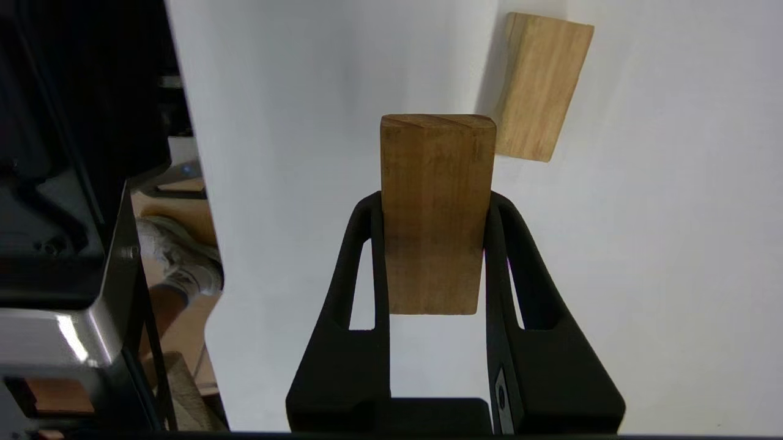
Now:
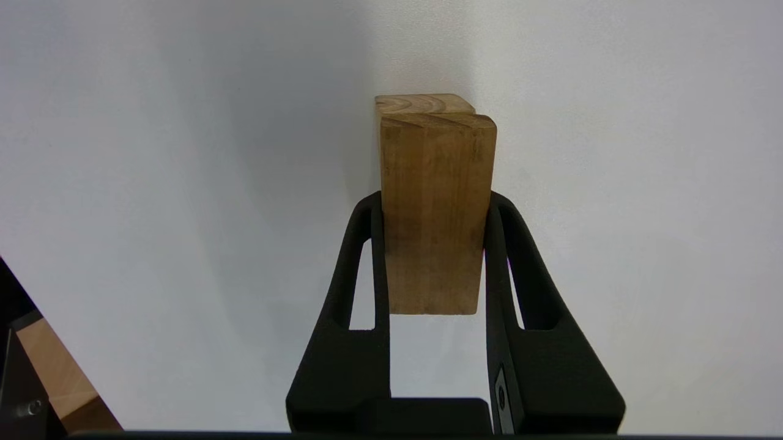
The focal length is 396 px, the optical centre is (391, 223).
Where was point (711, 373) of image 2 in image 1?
[687, 332]
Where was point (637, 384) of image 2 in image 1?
[625, 330]
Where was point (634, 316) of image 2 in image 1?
[634, 266]
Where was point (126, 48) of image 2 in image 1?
out of view
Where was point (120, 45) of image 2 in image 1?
out of view
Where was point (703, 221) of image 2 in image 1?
[707, 191]
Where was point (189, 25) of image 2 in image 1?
out of view
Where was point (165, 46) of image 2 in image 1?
out of view
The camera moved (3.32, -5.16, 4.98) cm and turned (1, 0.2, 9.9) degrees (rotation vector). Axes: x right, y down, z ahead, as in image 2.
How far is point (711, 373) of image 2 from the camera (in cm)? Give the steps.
Match in image 1: (687, 332)
Lens distortion: small
With the camera's turn undone = (687, 332) rotated by (-1, -0.2, -9.9) degrees = (701, 287)
Parallax in y = 287 - 373 = -86 px
Pixels from centre = 287 - 223 = 64 px
Depth = (focal length · move down - pixels from centre · move ahead) / parallax = (396 · (-5.16) - 64 · 4.98) / (-86) = (-2043.36 - 318.72) / (-86) = -2362.08 / (-86) = 27.5 cm
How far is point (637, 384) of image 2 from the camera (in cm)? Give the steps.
Match in image 1: (625, 330)
Lens distortion: small
With the camera's turn undone = (625, 330) rotated by (-1, -0.2, -9.9) degrees = (640, 295)
Parallax in y = 295 - 384 = -89 px
Pixels from centre = 295 - 223 = 72 px
Depth = (focal length · move down - pixels from centre · move ahead) / parallax = (396 · (-5.16) - 72 · 4.98) / (-89) = (-2043.36 - 358.56) / (-89) = -2401.92 / (-89) = 27.0 cm
